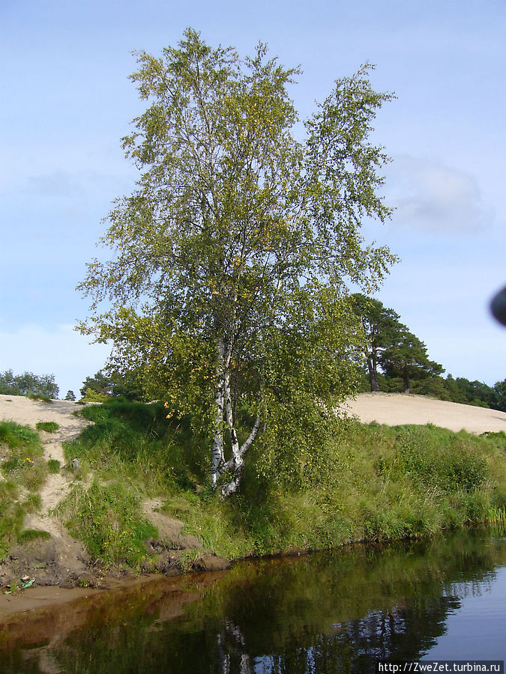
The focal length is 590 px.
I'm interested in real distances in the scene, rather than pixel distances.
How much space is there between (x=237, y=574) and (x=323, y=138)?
14.5 m

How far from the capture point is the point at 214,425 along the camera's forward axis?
1844 centimetres

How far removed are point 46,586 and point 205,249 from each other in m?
11.1

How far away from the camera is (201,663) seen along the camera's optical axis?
35.0 ft

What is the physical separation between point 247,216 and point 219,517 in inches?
393

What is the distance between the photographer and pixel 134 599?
15078 millimetres

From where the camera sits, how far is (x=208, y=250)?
64.6ft

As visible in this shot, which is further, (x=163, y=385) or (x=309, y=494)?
(x=309, y=494)

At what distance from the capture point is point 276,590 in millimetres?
15586

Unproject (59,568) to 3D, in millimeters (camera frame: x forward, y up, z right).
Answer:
(15969, -6277, -5250)

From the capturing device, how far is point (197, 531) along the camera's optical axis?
18.7 meters

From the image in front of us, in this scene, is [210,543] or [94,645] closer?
[94,645]

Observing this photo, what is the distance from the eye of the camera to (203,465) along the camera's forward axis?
22234 mm

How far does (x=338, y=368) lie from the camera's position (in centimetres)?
1900

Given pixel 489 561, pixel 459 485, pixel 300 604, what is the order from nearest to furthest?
pixel 300 604 < pixel 489 561 < pixel 459 485

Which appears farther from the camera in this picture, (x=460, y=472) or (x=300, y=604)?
(x=460, y=472)

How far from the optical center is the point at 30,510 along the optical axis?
17219mm

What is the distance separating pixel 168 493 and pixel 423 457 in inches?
529

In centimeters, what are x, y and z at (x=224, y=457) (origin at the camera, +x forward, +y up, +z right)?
(2255, -464, -109)

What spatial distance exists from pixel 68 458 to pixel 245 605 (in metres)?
8.83

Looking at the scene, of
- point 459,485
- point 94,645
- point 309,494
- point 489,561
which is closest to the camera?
point 94,645

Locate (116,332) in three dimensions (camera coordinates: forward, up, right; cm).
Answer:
(1848, 13, -429)

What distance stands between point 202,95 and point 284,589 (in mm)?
16824
